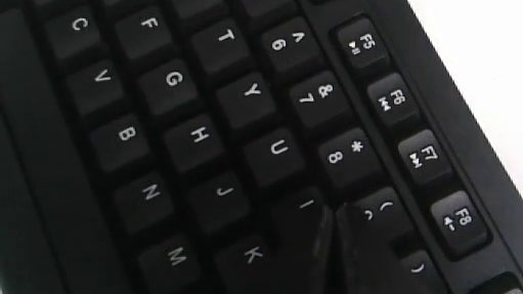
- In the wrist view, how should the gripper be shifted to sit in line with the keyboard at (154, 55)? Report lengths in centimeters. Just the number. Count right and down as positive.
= [-5, -4]
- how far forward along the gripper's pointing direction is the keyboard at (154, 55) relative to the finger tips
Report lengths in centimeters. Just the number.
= 5
